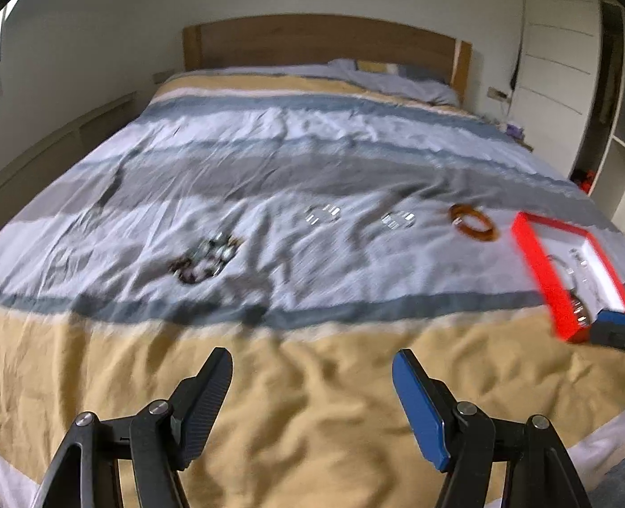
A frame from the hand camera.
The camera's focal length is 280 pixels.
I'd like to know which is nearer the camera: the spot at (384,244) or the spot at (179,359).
The spot at (179,359)

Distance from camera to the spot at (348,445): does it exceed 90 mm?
Yep

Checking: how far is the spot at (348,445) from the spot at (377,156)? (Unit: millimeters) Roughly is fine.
484 mm

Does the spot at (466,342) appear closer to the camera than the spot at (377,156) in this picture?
Yep

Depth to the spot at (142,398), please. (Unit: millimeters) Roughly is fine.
155 mm

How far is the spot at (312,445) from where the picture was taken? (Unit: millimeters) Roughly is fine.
139 mm

